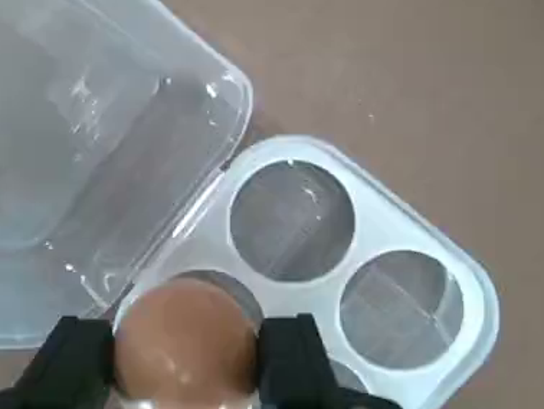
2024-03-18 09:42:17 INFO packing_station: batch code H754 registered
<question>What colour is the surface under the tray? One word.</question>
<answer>Brown</answer>
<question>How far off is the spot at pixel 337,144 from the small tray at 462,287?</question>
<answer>about 65 mm</answer>
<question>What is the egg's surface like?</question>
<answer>Smooth and slightly shiny</answer>
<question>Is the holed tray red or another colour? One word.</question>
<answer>White</answer>
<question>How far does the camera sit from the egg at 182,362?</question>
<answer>about 127 mm</answer>
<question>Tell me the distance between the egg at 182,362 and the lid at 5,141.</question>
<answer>about 74 mm</answer>
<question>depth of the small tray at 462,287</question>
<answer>about 189 mm</answer>
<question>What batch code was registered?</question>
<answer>The batch code registered was H754.</answer>
